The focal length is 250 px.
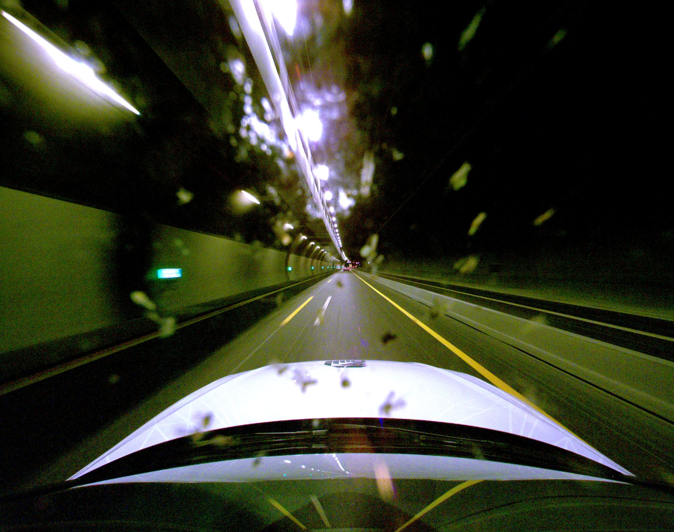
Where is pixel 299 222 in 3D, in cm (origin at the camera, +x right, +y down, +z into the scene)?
(-389, -385, 2336)

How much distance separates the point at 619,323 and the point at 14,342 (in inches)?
518

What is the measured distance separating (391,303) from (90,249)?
31.2 ft

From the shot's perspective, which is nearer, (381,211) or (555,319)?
(555,319)

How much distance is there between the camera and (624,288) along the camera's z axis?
933cm

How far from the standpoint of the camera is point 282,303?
11056 mm

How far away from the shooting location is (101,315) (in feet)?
21.1

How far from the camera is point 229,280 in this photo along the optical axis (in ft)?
45.5

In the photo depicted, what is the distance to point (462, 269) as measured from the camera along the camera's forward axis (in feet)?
73.6

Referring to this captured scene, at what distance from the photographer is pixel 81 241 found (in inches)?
239

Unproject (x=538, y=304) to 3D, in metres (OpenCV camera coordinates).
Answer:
(7.41, 1.49, 9.51)

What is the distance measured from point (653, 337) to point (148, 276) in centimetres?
1306

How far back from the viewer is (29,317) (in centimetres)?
500

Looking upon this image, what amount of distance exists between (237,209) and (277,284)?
11196 millimetres

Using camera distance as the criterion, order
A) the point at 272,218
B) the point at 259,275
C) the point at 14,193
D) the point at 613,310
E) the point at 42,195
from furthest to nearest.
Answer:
the point at 259,275 → the point at 272,218 → the point at 613,310 → the point at 42,195 → the point at 14,193

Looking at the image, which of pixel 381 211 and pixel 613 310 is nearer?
pixel 613 310

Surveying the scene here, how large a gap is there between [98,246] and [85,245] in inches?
13.7

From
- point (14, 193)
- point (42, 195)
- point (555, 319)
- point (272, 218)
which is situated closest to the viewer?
point (14, 193)

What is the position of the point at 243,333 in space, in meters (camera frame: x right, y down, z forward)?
(-2.31, 1.60, 5.92)

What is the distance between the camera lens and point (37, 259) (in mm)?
5248

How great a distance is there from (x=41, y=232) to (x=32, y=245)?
32 cm

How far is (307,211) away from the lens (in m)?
16.5

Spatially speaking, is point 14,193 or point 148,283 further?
point 148,283
